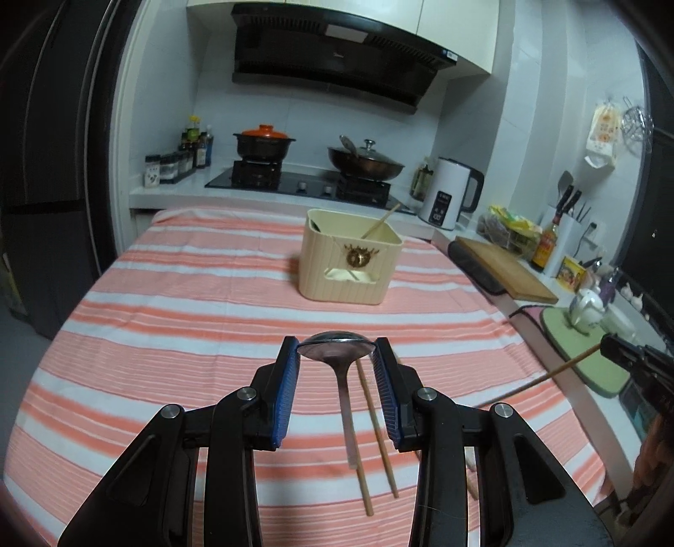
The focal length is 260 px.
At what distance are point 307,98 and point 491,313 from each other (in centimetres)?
117.7

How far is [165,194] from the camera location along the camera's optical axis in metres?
0.635

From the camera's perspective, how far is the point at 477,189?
77.9cm

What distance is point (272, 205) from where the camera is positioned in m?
0.711

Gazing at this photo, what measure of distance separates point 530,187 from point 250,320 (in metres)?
1.122

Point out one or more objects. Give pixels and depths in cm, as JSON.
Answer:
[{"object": "striped counter", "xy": [177, 319], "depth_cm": 33.1}, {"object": "cream utensil box", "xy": [350, 265], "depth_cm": 42.1}]

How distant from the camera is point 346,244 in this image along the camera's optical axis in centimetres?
39.9

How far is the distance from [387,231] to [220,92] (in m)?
1.121

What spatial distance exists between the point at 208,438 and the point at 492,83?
1.305 metres

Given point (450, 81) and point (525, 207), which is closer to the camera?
point (525, 207)

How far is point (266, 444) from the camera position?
0.208 feet

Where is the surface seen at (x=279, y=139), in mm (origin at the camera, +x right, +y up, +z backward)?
(-202, 510, -839)

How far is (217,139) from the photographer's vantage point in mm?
1054

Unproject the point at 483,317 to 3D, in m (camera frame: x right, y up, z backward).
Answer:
(0.322, -0.085, -0.492)

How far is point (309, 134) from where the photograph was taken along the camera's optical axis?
44.41 inches

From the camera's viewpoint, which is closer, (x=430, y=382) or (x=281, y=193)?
(x=430, y=382)

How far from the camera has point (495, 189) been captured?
886 mm

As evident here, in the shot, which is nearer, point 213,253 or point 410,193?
point 213,253
